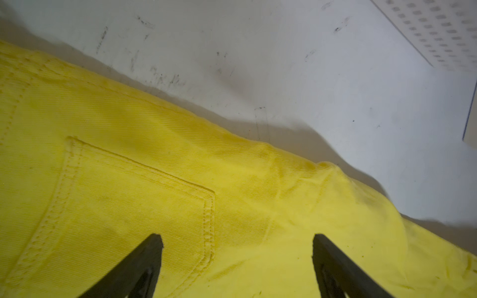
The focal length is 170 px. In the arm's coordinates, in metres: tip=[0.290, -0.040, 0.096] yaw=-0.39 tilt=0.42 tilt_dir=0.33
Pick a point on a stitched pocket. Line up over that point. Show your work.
Stitched pocket: pixel (116, 201)
Going straight down, the gripper lands at: (215, 190)
Error right in the picture ~ -0.082 m
Error up in the picture ~ 0.001 m
Picture right, in the arm's axes = (cos(yaw), sin(yaw)) = (cos(-0.39), sin(-0.39)) = (0.925, -0.380)
Picture up, in the arm's axes = (-sin(yaw), cos(yaw)) = (0.380, 0.925)
Move = error right * picture right + error up * picture up = -0.082 * (0.925, -0.380) + 0.001 * (0.380, 0.925) = (-0.075, 0.032) m
Goal = tip + move = (0.290, -0.040) + (-0.075, 0.032) = (0.215, -0.008) m
Length of the move = sqrt((-0.075)**2 + 0.032**2) = 0.082 m
Lined up to begin with (within 0.02 m)? 0.082 >= 0.02, so no
